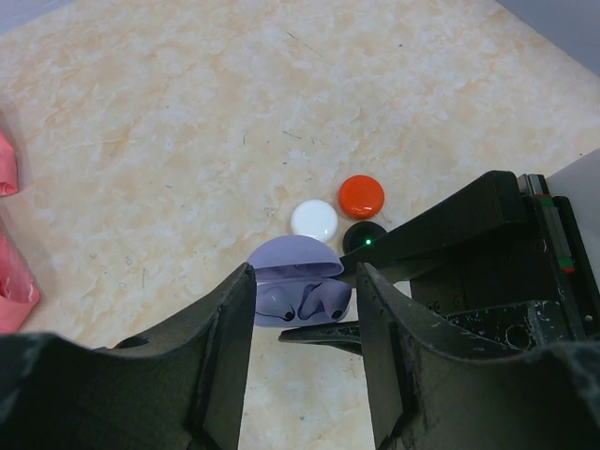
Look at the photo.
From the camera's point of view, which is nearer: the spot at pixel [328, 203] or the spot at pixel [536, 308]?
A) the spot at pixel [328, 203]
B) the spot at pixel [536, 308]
B

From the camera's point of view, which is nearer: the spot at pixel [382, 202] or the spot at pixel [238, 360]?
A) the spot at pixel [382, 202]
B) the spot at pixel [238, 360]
B

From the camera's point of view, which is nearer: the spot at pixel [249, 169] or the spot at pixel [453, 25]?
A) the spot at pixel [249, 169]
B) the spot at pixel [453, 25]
A

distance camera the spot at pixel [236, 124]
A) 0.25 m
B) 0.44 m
B

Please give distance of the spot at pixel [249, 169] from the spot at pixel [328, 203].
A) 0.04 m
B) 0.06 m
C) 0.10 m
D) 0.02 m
C

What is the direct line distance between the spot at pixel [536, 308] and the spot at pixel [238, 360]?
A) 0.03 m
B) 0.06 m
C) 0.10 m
C

